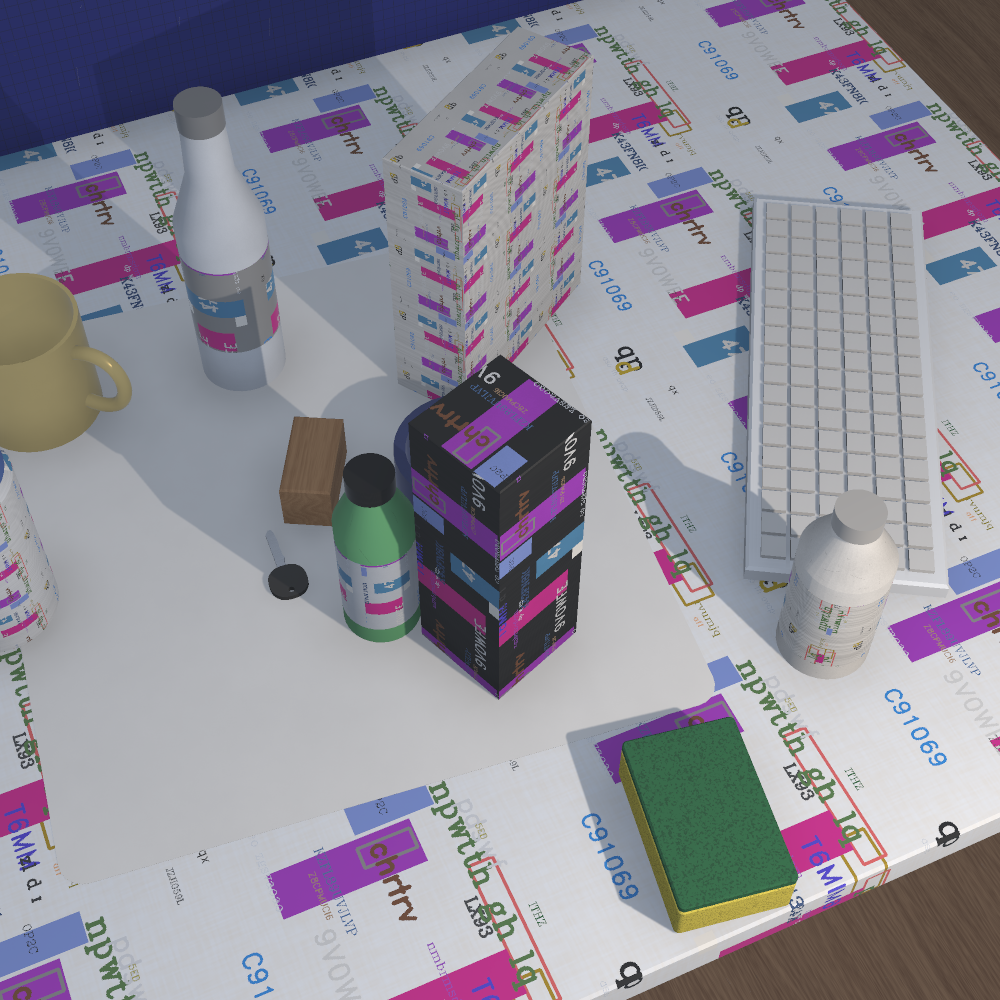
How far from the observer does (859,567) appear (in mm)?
909

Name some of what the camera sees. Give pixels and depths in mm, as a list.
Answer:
- bottle (838, 588): 915 mm
- sponge (706, 824): 889 mm

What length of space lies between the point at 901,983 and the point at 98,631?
3.744ft

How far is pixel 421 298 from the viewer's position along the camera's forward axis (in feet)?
3.45

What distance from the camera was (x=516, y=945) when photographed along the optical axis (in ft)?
2.90

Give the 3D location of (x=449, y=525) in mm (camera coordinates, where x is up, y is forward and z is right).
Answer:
(-14, 882, -28)

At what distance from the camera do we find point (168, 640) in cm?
100.4

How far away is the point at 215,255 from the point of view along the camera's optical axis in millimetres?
1029

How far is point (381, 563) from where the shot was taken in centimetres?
93.7

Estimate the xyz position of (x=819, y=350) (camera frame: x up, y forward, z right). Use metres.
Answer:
(0.107, 1.137, 0.229)

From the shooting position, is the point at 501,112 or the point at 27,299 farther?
the point at 27,299

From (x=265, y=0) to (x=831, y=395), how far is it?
56.3cm

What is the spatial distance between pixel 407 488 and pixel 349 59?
50.3 centimetres

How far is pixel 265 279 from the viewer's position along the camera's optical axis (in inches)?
42.12

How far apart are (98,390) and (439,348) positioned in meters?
0.24

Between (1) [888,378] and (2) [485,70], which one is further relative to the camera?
(1) [888,378]

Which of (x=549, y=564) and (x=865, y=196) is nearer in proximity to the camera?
(x=549, y=564)

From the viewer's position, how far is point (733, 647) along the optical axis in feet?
3.29
